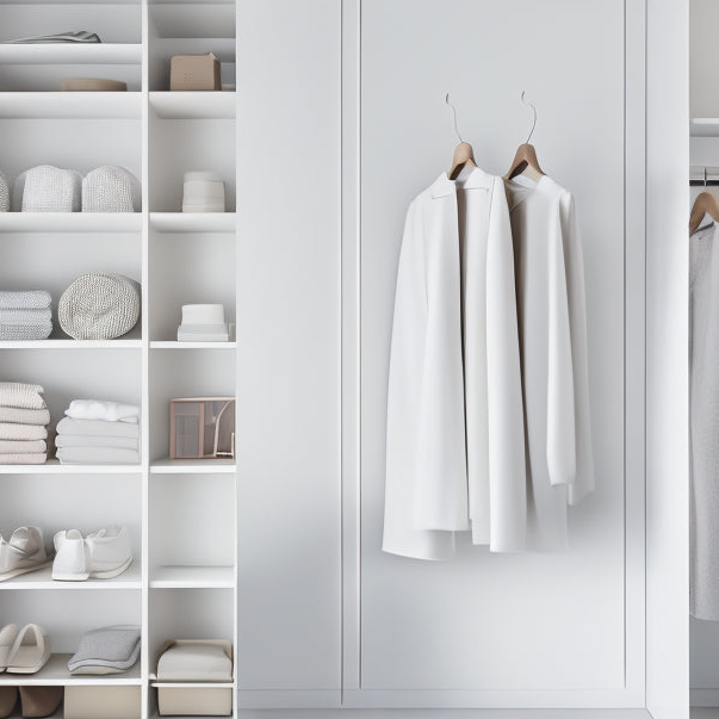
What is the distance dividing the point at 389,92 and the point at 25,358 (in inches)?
58.6

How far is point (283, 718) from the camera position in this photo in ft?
8.09

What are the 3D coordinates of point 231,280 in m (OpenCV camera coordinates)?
(-0.43, -0.27, 2.83)

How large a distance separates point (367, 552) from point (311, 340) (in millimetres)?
674

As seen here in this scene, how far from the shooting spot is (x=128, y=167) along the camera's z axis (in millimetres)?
2837

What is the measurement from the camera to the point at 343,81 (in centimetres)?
255

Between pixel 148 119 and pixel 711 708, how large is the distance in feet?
8.27

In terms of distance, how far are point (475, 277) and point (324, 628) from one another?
45.7 inches

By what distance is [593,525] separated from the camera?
2.52m

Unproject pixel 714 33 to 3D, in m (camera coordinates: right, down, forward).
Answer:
(1.15, -1.05, 2.68)

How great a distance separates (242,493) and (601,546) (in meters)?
1.12

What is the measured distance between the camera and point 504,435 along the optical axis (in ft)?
7.21

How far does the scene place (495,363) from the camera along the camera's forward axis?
2223mm

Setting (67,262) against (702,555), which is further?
(67,262)

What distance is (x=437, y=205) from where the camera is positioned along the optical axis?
233 centimetres

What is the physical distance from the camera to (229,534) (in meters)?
2.80

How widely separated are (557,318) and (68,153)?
1735 mm

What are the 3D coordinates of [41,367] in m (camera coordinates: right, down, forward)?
(-1.08, 0.03, 2.82)

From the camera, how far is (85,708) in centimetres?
249
